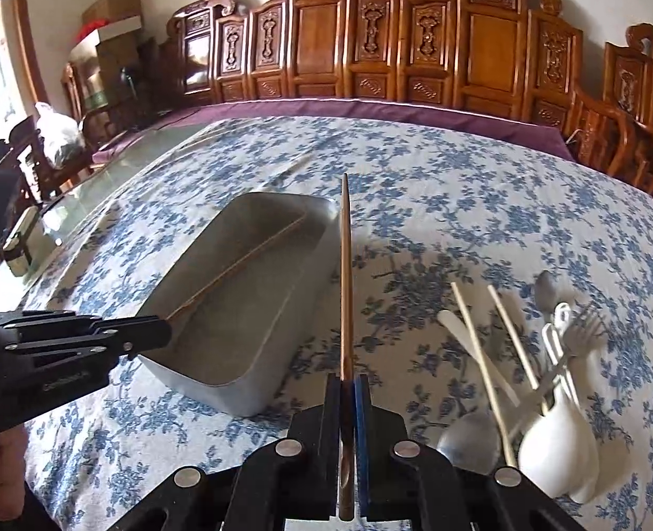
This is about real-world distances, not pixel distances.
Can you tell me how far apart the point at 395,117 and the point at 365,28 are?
1.609ft

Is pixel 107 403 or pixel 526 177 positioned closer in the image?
pixel 107 403

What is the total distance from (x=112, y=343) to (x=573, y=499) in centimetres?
30.8

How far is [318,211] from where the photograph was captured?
321 millimetres

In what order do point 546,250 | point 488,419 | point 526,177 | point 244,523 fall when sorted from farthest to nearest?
1. point 526,177
2. point 546,250
3. point 488,419
4. point 244,523

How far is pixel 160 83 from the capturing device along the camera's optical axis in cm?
152.7

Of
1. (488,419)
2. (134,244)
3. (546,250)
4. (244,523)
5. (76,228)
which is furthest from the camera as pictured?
(76,228)

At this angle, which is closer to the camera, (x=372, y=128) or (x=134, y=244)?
(x=134, y=244)

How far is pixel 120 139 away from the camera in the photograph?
1296 millimetres

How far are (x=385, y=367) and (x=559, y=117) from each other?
1211 millimetres

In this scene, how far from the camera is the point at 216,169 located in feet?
1.751

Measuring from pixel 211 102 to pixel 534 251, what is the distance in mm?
1681

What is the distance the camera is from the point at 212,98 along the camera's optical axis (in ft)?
4.841

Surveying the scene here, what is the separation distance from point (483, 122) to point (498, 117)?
0.153 m

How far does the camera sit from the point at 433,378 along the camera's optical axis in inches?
8.72

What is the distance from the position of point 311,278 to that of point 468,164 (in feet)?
1.166

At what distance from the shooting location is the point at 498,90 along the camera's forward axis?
3.109 feet

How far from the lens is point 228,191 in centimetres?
46.4

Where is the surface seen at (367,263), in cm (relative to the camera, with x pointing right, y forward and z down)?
(4.0, 31.8, -0.2)

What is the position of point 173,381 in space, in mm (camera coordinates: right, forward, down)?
(-115, 210, 82)

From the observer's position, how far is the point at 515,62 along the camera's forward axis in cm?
86.2

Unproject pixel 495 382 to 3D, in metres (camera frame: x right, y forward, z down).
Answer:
(0.128, 0.209, 0.086)

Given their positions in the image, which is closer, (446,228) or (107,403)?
(107,403)
